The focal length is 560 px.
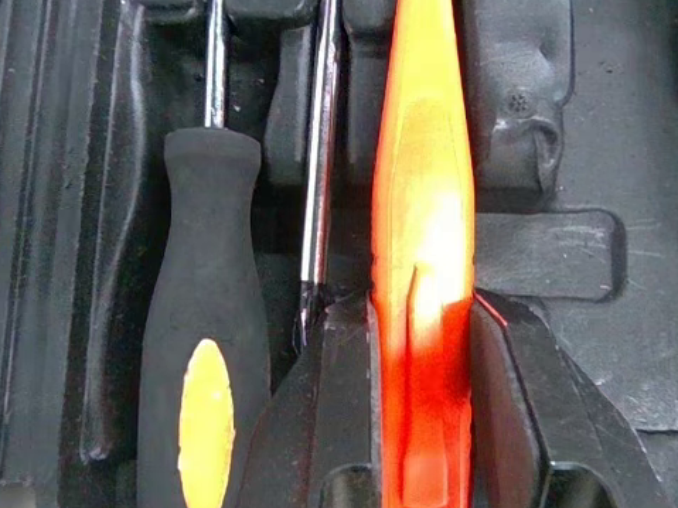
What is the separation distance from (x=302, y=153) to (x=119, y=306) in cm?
4.5

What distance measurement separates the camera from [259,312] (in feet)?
0.333

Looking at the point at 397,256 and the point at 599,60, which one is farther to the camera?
the point at 599,60

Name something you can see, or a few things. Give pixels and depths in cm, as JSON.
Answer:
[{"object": "black-and-orange screwdriver", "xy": [203, 432], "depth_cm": 9.6}, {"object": "slim orange screwdriver", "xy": [421, 263], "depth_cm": 8.8}]

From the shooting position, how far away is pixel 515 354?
7.1 cm

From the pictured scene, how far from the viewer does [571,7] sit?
10.4 cm

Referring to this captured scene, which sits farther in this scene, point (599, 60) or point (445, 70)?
point (599, 60)

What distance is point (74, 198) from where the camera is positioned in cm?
10.3

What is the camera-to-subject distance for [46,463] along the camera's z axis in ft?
0.318

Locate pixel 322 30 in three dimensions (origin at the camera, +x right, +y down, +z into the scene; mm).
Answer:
(-3, -44, 112)

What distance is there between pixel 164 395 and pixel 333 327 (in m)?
0.035

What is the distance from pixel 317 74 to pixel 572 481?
85 millimetres

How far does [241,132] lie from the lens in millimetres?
118

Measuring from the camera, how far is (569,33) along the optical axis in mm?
103

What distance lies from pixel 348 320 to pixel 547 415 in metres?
0.034

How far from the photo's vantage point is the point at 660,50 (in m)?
0.118

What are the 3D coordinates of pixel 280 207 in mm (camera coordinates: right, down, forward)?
(-12, -9, 117)
